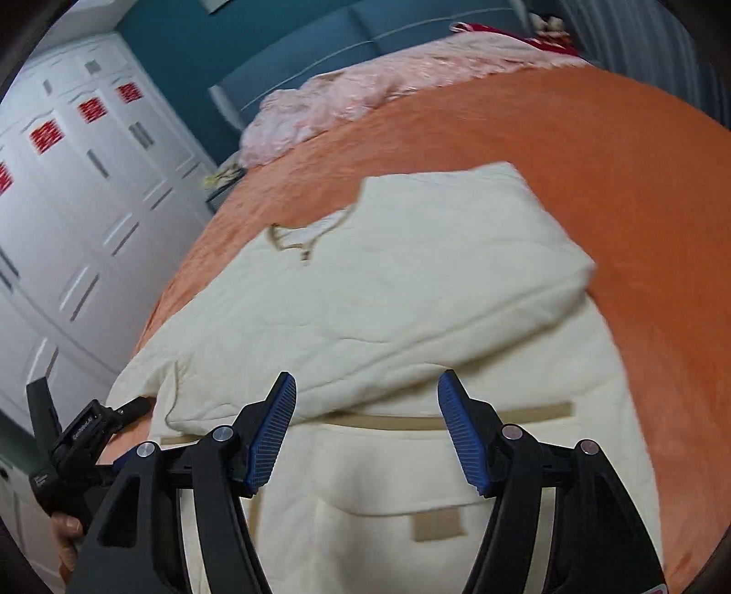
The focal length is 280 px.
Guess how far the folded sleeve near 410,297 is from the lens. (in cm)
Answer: I'd say 21.7 cm.
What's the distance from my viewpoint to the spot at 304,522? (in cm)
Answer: 14.2 cm.
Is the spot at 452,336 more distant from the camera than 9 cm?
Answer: yes
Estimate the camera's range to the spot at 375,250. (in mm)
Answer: That's 275 mm.
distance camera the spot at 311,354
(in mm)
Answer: Somewhere near 237 mm.
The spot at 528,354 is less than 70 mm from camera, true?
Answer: no
